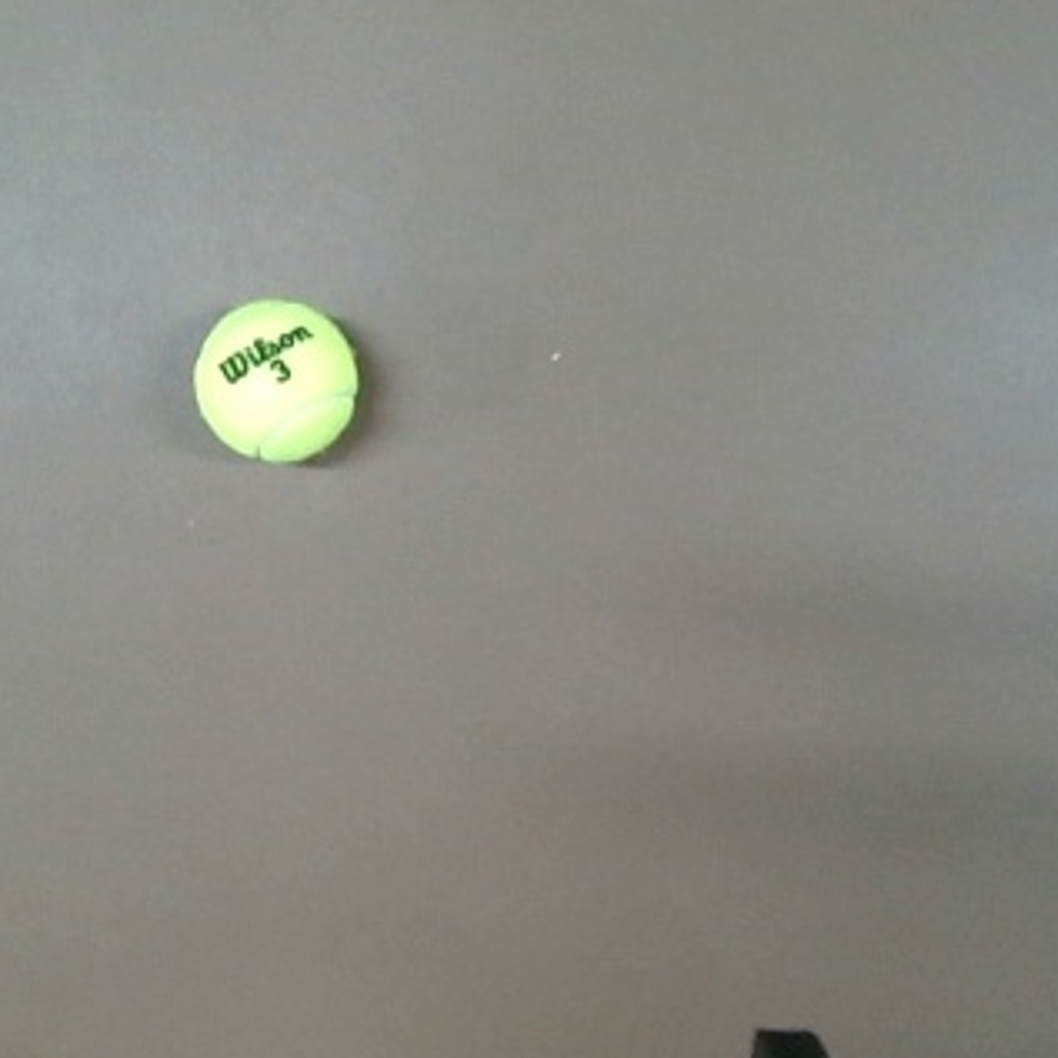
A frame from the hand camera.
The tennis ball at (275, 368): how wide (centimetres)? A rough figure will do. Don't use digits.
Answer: Seven centimetres
